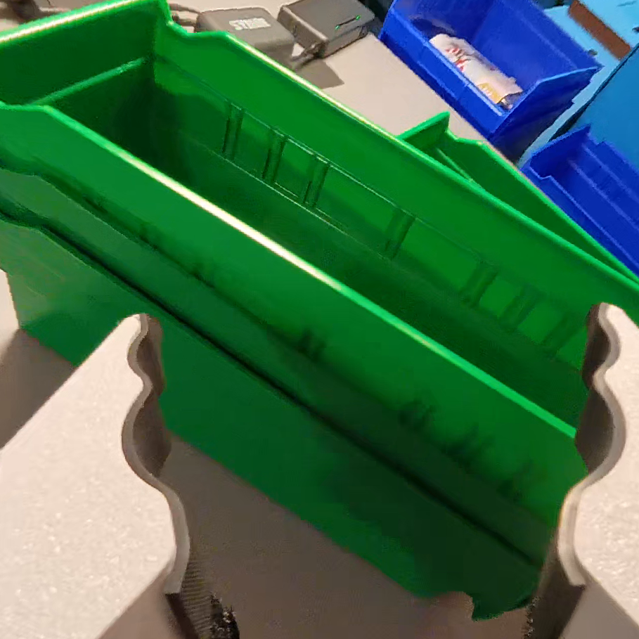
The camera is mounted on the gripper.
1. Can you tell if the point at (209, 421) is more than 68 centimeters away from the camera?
no
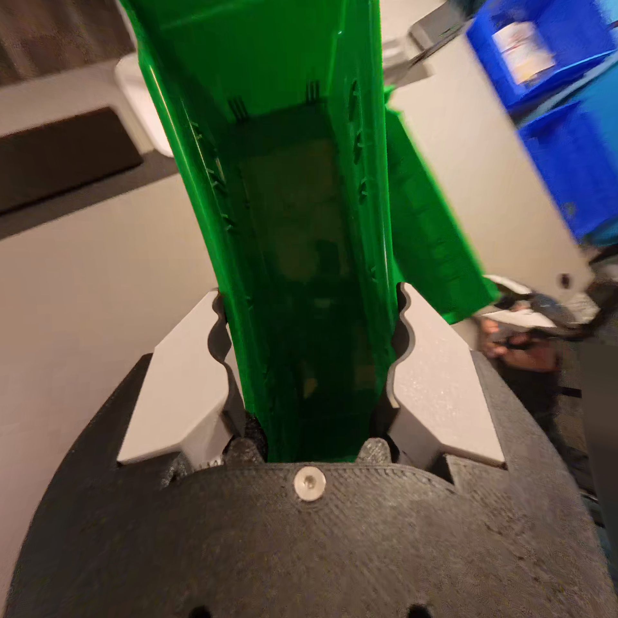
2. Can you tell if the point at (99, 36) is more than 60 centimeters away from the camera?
yes
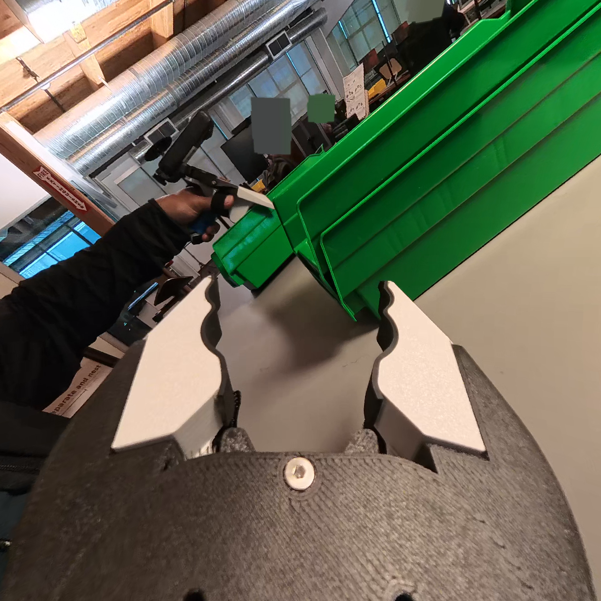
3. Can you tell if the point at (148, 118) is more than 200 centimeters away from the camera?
yes
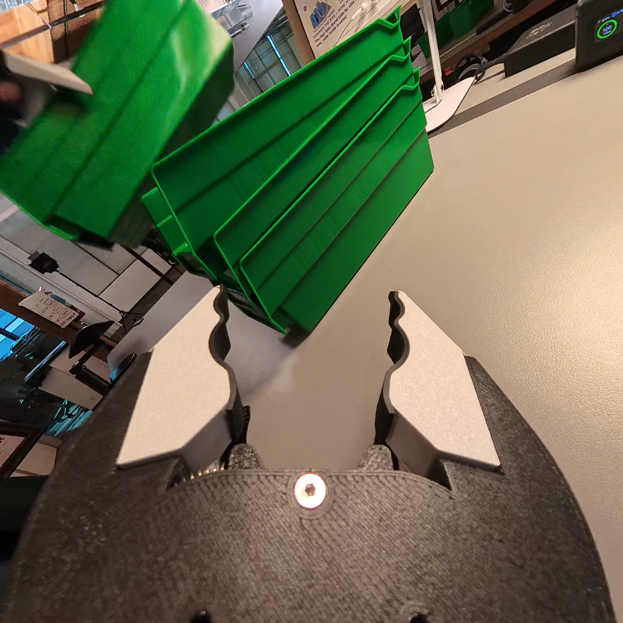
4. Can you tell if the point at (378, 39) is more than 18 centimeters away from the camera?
yes
